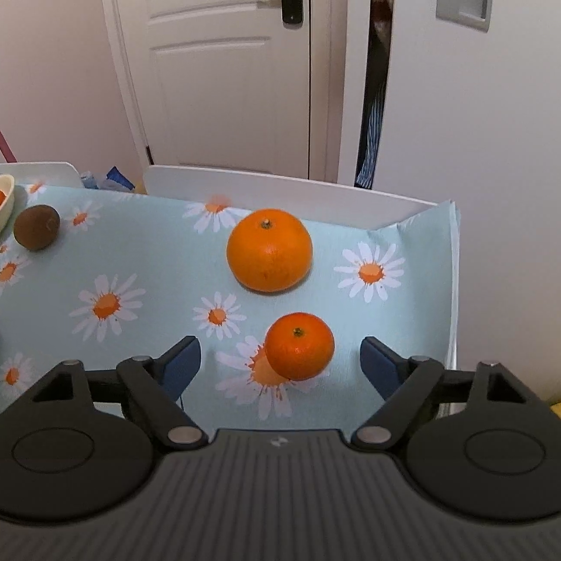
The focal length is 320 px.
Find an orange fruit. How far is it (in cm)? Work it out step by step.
Position in the image: (269, 244)
Edge pixels: (226, 250), (312, 250)
Span in the image = 312 - 226 = 86 px
Real span: about 5.7 cm
Distance = focal length * real span / span in the image = 320 * 5.7 / 86 = 21.2 cm
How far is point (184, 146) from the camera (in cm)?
131.5
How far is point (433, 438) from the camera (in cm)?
5.2
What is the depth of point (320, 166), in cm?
121.2
